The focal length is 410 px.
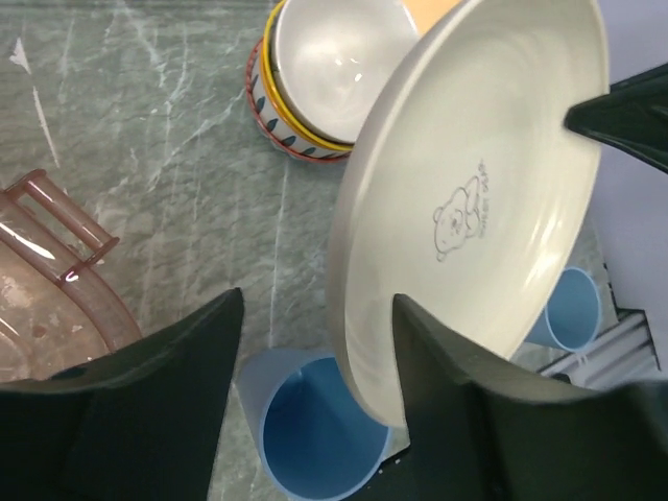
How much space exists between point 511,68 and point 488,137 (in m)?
0.030

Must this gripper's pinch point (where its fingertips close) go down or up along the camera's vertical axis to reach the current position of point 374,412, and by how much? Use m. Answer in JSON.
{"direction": "down", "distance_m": 0.045}

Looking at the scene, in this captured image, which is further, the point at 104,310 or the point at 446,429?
the point at 104,310

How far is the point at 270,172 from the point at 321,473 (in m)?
0.248

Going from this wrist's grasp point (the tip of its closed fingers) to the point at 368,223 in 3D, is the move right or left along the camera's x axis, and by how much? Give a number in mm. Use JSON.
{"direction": "right", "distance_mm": 19}

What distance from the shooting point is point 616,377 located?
555 millimetres

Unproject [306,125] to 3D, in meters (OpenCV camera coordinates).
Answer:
(-0.018, -0.088, 0.283)

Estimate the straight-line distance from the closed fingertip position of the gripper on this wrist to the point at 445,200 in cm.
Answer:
7.6

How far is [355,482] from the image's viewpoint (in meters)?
0.247

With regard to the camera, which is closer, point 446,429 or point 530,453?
point 530,453

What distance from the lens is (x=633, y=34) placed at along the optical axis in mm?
500

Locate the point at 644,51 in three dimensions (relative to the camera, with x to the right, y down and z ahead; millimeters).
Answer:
(381, -246, 494)

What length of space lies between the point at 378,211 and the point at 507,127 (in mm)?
95

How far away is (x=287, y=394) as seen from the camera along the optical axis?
35.8cm

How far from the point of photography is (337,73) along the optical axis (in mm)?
284

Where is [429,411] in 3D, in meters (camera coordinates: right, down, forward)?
(0.021, 0.035, 0.089)

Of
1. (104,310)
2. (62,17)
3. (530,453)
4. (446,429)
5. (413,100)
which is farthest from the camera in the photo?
(62,17)

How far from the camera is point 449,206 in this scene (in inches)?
7.27

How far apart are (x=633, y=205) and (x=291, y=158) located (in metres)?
0.479

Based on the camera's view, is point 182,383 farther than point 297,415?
No

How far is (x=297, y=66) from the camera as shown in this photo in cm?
26.8

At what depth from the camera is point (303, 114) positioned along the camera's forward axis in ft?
0.893

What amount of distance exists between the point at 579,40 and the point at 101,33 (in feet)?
1.113

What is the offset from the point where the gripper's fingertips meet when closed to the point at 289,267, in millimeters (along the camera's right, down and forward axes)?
(-33, -4, 225)

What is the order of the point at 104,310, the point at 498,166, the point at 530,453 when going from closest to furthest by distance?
the point at 530,453 < the point at 104,310 < the point at 498,166

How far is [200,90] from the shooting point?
0.354 m

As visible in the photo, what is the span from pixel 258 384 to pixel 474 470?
225 millimetres
